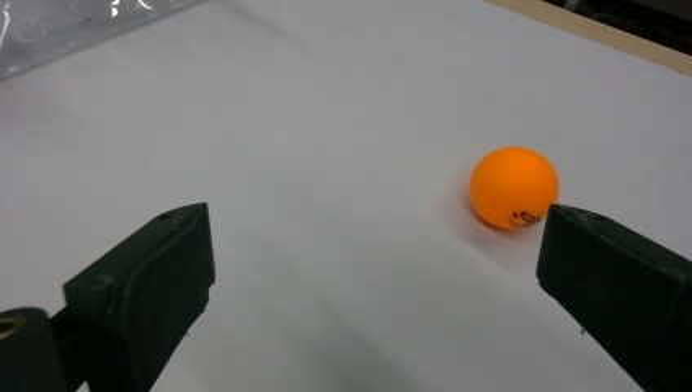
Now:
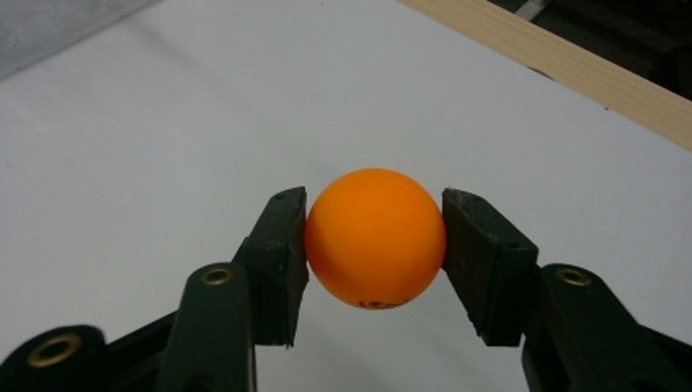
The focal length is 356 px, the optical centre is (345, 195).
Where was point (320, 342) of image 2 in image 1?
[434, 256]
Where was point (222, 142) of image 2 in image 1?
[314, 90]
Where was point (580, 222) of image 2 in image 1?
[674, 165]
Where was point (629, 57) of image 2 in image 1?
hidden
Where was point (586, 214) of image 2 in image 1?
[679, 158]
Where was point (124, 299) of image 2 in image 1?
[234, 212]
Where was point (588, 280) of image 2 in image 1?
on the gripper
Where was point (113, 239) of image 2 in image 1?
[218, 162]
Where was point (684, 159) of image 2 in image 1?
out of view
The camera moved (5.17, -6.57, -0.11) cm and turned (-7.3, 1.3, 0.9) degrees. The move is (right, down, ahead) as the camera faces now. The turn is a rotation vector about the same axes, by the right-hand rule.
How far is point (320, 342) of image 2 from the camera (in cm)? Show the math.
Match in image 1: (434, 256)
Lens distortion: small
Corrected for the turn = (434, 256) rotated by (7.3, -1.3, -0.9) degrees = (425, 209)
Shift in y = 209 - 342 = -133 px
Pixels from centre = 209 - 195 = 14 px
Depth = (focal length · move down - pixels from centre · move ahead) / shift = (356 · (-6.57) - 14 · (-0.11)) / (-133) = (-2338.92 - (-1.54)) / (-133) = -2337.38 / (-133) = 17.6 cm
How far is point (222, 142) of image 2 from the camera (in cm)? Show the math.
Match in image 1: (314, 90)
Lens distortion: small
Corrected for the turn = (314, 90) rotated by (7.3, -1.3, -0.9) degrees = (302, 39)
Shift in y = 39 - 142 = -103 px
Pixels from centre = 39 - 195 = -156 px
Depth = (focal length · move down - pixels from centre · move ahead) / shift = (356 · (-6.57) - (-156) · (-0.11)) / (-103) = (-2338.92 - 17.16) / (-103) = -2356.08 / (-103) = 22.9 cm
